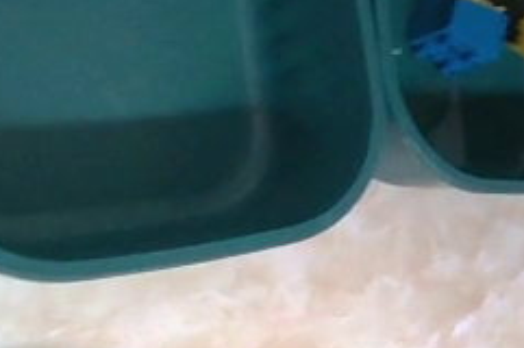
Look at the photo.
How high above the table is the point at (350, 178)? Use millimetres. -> Its height is 64 mm.
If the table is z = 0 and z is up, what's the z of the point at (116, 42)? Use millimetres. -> It's 0 mm up.
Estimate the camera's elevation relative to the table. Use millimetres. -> It's 308 mm up.
